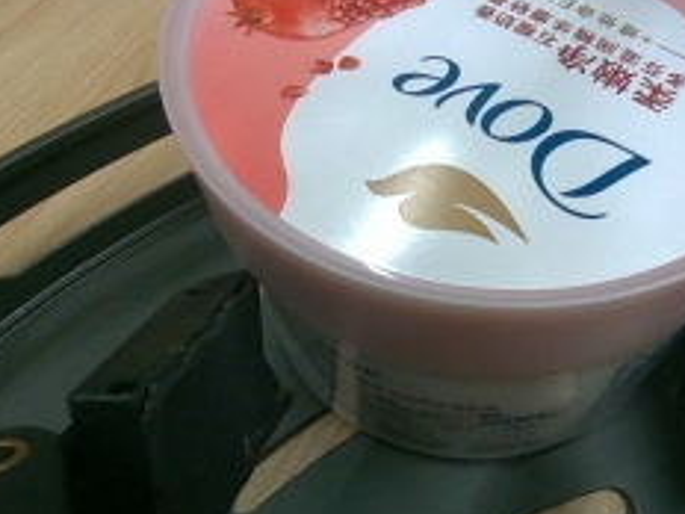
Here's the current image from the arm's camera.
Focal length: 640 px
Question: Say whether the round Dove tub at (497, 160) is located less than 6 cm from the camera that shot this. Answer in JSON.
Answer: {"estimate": false}

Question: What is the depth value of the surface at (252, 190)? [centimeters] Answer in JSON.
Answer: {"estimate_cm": 8.2}

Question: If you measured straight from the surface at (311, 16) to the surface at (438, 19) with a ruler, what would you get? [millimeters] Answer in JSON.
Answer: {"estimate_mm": 18}

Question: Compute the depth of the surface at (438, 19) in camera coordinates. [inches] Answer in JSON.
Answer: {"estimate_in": 3.7}

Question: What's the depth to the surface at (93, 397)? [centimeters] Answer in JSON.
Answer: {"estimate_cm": 6.5}

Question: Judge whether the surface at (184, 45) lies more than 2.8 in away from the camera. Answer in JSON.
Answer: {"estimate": true}

